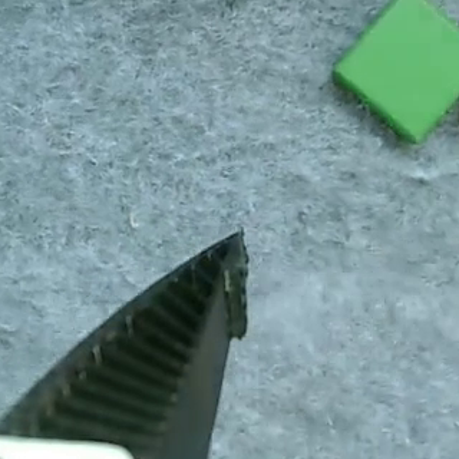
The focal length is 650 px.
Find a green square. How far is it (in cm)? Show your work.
Position in the image: (410, 62)
Opposite edges: (372, 111), (449, 21)
Size in the image = √((449 - 372)² + (111 - 21)²) = 118 px
Real size ≈ 3.6 cm
Depth = focal length · real size / size in the image = 650 · 3.6 / 118 = 19.8 cm
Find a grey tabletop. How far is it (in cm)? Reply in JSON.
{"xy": [39, 29], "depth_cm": 20.9}
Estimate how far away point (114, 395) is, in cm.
8.8
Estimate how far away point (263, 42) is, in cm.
20.7
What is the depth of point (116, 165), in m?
0.212
